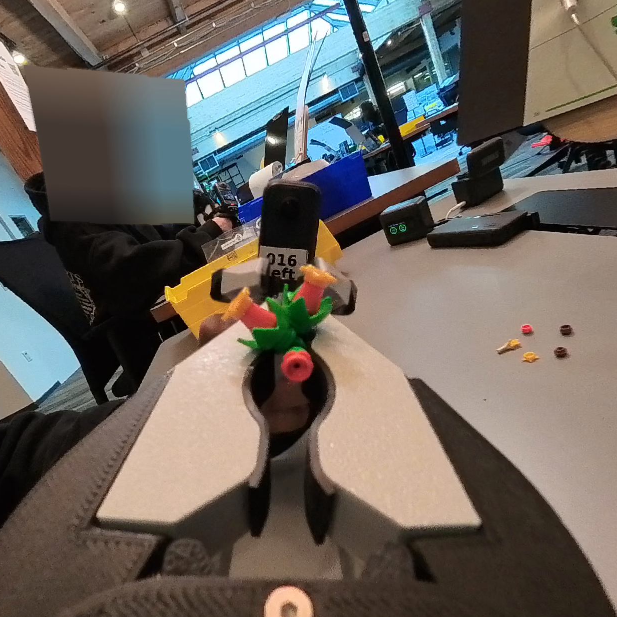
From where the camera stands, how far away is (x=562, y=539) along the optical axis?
6.1cm

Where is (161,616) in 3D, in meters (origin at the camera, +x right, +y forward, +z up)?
(-0.018, 0.046, -0.038)

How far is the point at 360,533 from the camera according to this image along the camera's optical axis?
0.220ft

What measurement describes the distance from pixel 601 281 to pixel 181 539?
39.2 cm

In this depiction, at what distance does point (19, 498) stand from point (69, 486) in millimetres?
377

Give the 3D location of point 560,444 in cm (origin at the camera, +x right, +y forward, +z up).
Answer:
(13.4, 21.7, -7.4)

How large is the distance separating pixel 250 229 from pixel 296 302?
749 mm

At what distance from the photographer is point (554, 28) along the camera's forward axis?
0.275 m

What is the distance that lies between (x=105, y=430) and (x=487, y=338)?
324 mm

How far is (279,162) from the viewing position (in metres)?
2.549

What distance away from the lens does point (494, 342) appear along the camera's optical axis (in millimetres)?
330

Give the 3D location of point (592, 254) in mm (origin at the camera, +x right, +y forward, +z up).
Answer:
(264, 392, 47)

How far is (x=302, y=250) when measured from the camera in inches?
12.48

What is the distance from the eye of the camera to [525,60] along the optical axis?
293mm

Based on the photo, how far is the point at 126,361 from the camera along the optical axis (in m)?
1.144

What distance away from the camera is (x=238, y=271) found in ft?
0.621
